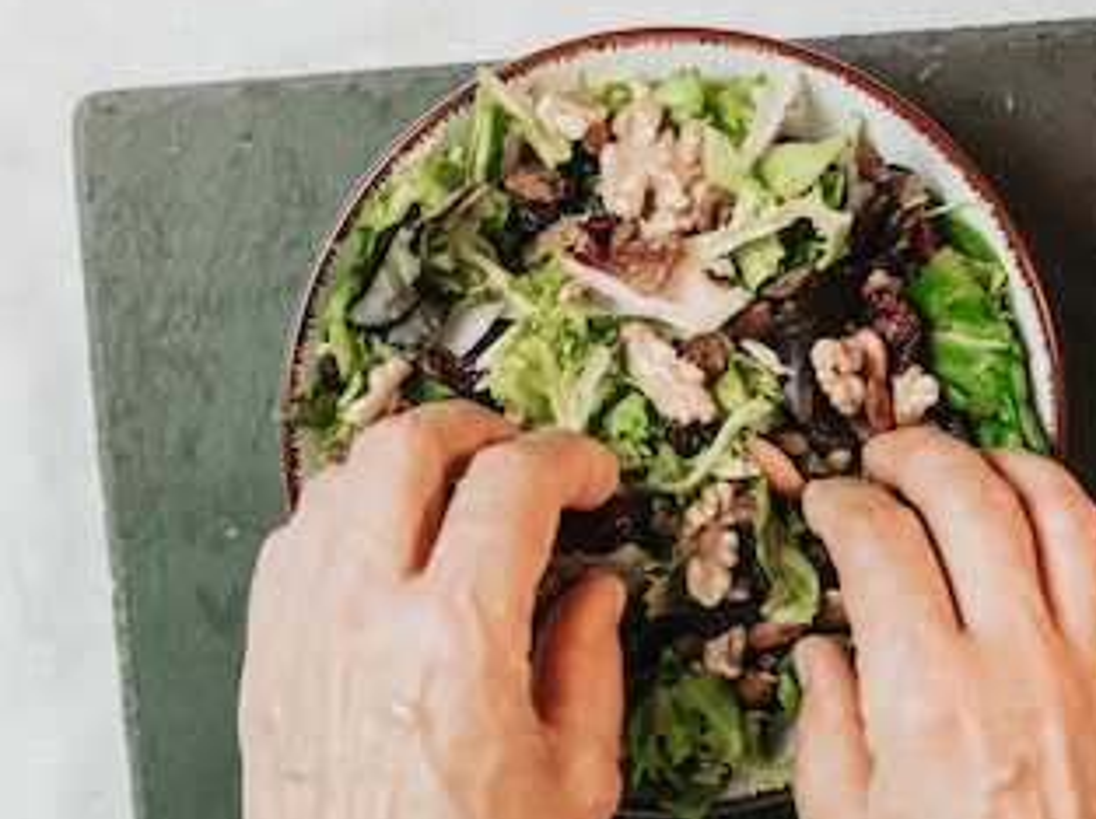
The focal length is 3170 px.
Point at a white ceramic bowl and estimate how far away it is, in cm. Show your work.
Pixel: (810, 120)
Opposite edges: (313, 267), (999, 204)
Span in pixels = √((999 - 313)² + (267 - 204)²) = 689 px
Actual span ≈ 18.5 cm
Distance from the camera = focal length · actual span / span in pixels = 3170 · 18.5 / 689 = 85.1 cm
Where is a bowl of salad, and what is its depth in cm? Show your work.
Pixel: (681, 344)
Opposite edges: (526, 57), (842, 631)
Span in pixels = √((842 - 526)² + (631 - 57)²) = 655 px
Actual span ≈ 17.5 cm
Distance from the camera = focal length · actual span / span in pixels = 3170 · 17.5 / 655 = 84.7 cm
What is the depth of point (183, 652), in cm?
93.9
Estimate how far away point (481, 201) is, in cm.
84.9
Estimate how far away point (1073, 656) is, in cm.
78.8
